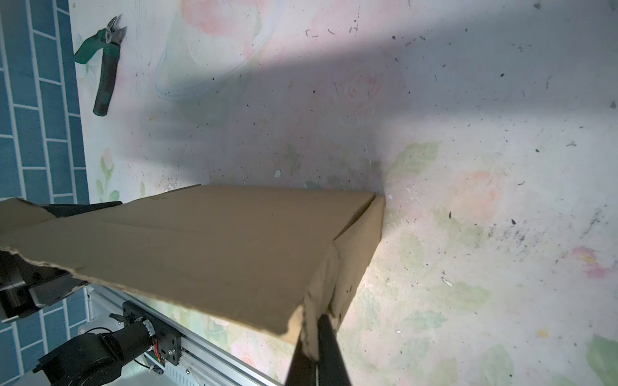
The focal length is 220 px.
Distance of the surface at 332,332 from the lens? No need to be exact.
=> 8 centimetres.
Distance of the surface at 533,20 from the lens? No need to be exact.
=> 18 centimetres.
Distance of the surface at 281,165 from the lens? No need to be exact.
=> 29 centimetres.
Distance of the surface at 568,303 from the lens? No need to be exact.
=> 19 centimetres.
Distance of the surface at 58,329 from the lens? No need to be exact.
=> 57 centimetres.
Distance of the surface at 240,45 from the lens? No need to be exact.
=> 30 centimetres.
